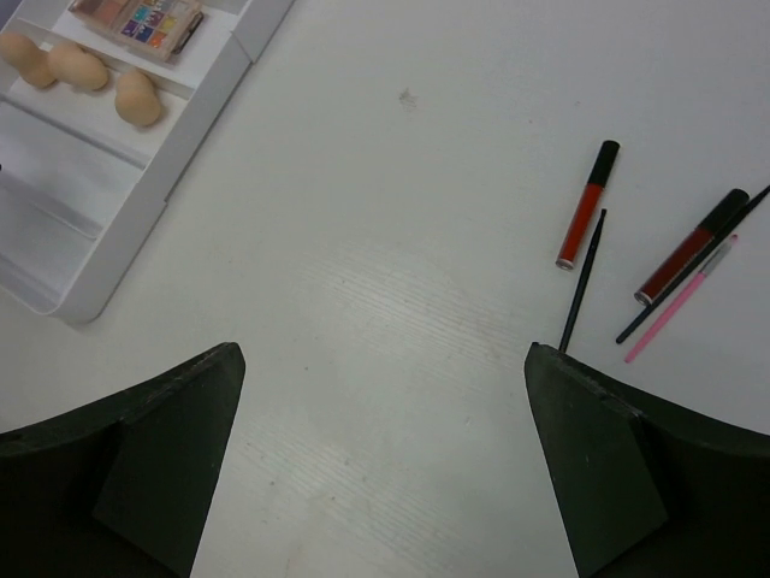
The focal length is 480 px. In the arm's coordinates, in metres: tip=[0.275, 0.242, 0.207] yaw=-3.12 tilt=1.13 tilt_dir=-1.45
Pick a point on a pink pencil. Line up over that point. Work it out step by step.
Pink pencil: pixel (680, 301)
Where the gripper would land: (442, 388)
Error right in the image ~ 0.165 m
Error up in the image ~ 0.054 m
Image right, in the arm's axes = (cos(yaw), sin(yaw)) = (cos(-3.12), sin(-3.12)) = (-1.000, -0.022)
Image up, in the arm's axes = (-sin(yaw), cos(yaw)) = (0.022, -1.000)
Move = error right * image right + error up * image up = 0.165 * (-1.000, -0.022) + 0.054 * (0.022, -1.000) = (-0.164, -0.058) m
Target = tip + move = (0.275, 0.242) + (-0.164, -0.058) = (0.111, 0.184) m
Length of the move = sqrt((-0.164)**2 + (-0.058)**2) = 0.174 m
Lined up before moving (within 0.02 m)? 0.174 >= 0.02, so no
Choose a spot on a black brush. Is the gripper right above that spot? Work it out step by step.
Black brush: pixel (582, 281)
Where the gripper would land: (442, 388)
Error right in the image ~ 0.104 m
Error up in the image ~ 0.074 m
Image right, in the arm's axes = (cos(yaw), sin(yaw)) = (cos(-3.12), sin(-3.12)) = (-1.000, -0.022)
Image up, in the arm's axes = (-sin(yaw), cos(yaw)) = (0.022, -1.000)
Move = error right * image right + error up * image up = 0.104 * (-1.000, -0.022) + 0.074 * (0.022, -1.000) = (-0.102, -0.076) m
Target = tip + move = (0.275, 0.242) + (-0.102, -0.076) = (0.173, 0.166) m
Length of the move = sqrt((-0.102)**2 + (-0.076)**2) = 0.127 m
Lined up (within 0.02 m)? 0.127 >= 0.02, so no
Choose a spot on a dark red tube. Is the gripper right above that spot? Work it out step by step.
Dark red tube: pixel (692, 247)
Where the gripper would land: (442, 388)
Error right in the image ~ 0.176 m
Error up in the image ~ 0.091 m
Image right, in the arm's axes = (cos(yaw), sin(yaw)) = (cos(-3.12), sin(-3.12)) = (-1.000, -0.022)
Image up, in the arm's axes = (-sin(yaw), cos(yaw)) = (0.022, -1.000)
Move = error right * image right + error up * image up = 0.176 * (-1.000, -0.022) + 0.091 * (0.022, -1.000) = (-0.174, -0.095) m
Target = tip + move = (0.275, 0.242) + (-0.174, -0.095) = (0.101, 0.147) m
Length of the move = sqrt((-0.174)**2 + (-0.095)**2) = 0.198 m
Lined up (within 0.02 m)? 0.198 >= 0.02, so no
